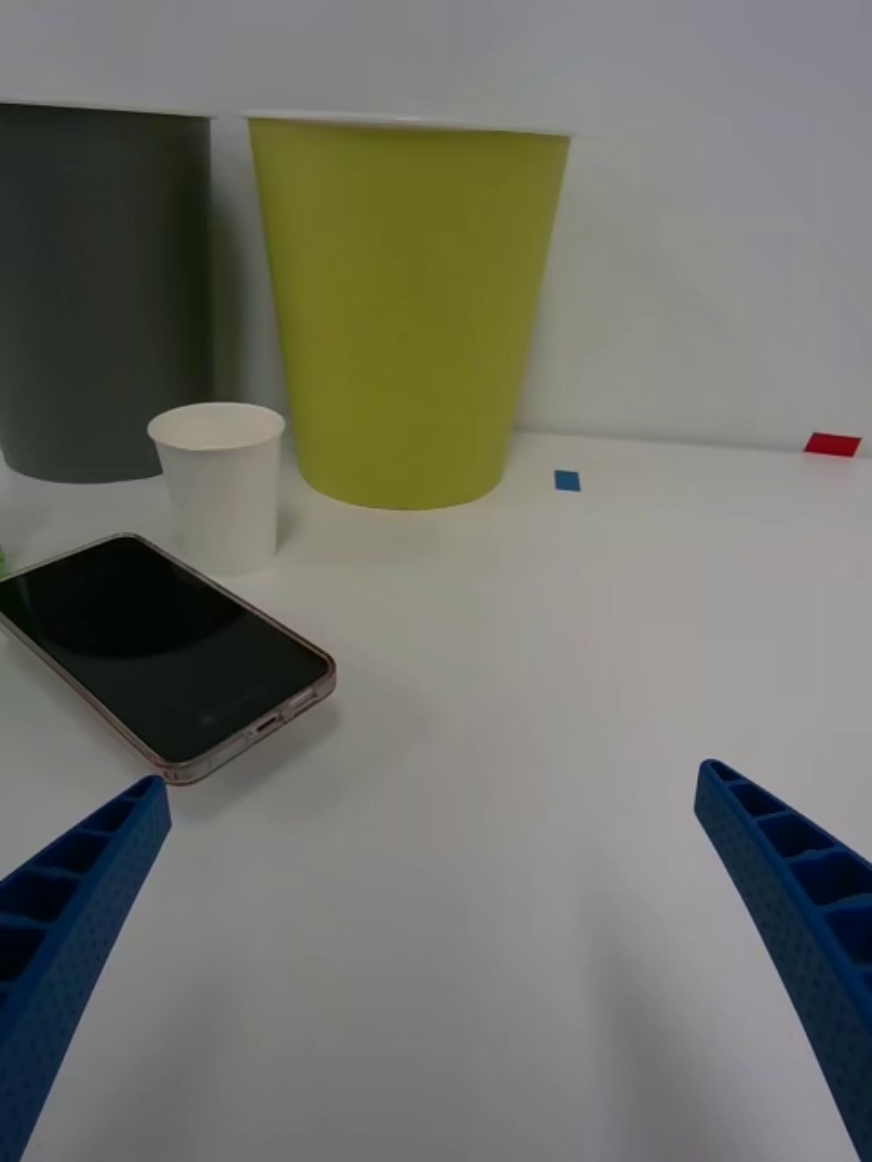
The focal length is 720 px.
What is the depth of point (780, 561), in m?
0.458
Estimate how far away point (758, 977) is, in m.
0.224
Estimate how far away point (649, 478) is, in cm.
56.4
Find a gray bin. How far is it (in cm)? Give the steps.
Pixel: (89, 291)
Endpoints: (108, 111), (108, 482)
Apparent span = 482 - 111 = 371 px
True span ≈ 22.8 cm
Distance = focal length × true span / apparent span = 720 × 22.8 / 371 = 44.2 cm
